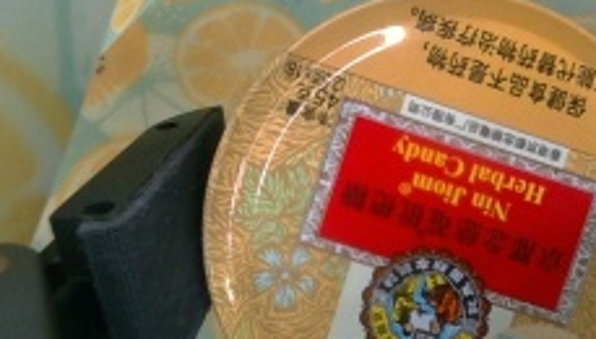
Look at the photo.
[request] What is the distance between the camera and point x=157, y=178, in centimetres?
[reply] 7.7 cm.
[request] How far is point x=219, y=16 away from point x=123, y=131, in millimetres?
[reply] 57 mm.
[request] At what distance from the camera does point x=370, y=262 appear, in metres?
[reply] 0.072 m.
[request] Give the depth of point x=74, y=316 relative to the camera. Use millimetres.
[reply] 71 mm.
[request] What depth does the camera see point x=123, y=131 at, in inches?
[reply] 7.8 in.
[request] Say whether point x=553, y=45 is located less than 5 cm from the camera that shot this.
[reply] No.
